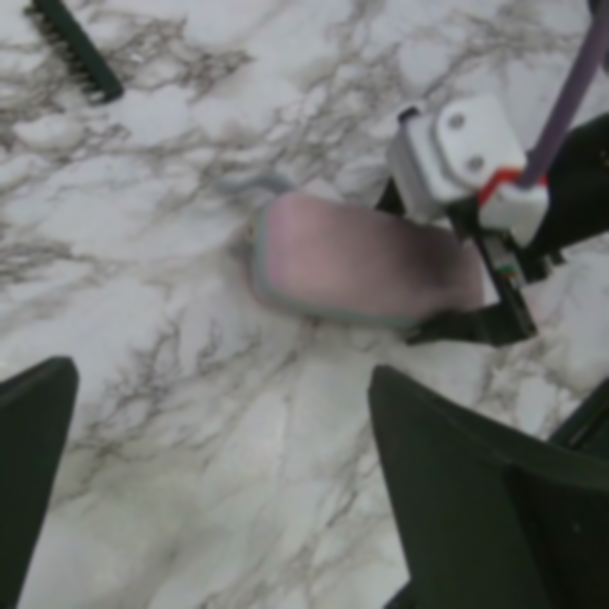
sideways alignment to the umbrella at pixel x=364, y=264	9 cm right
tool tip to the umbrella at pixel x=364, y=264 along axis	15 cm
